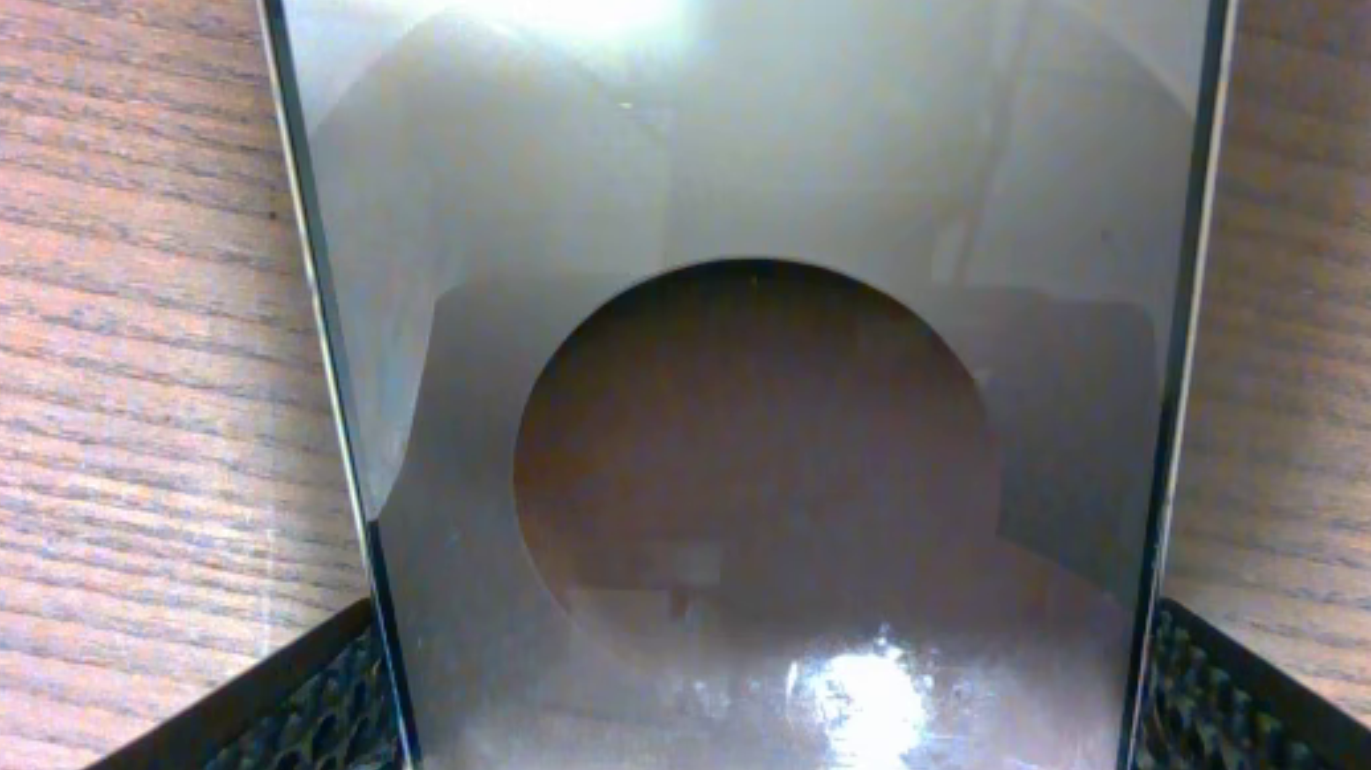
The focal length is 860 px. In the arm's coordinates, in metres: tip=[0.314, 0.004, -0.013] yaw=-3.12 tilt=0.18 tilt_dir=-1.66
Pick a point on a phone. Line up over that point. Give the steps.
Phone: at (752, 149)
Going straight down, the gripper lands at: (760, 651)
Error right in the picture: about -0.001 m
Error up in the picture: about 0.054 m
Picture right, in the arm's axes = (cos(yaw), sin(yaw)) = (cos(-3.12), sin(-3.12)) = (-1.000, -0.022)
Picture up, in the arm's axes = (-sin(yaw), cos(yaw)) = (0.022, -1.000)
Move = error right * picture right + error up * picture up = -0.001 * (-1.000, -0.022) + 0.054 * (0.022, -1.000) = (0.002, -0.054) m
New position = tip + move = (0.314, 0.004) + (0.002, -0.054) = (0.316, -0.050) m
Length of the move = sqrt(0.002^2 + (-0.054)^2) = 0.054 m
Lined up before the move (within 0.02 m)? 0.054 >= 0.02, so no
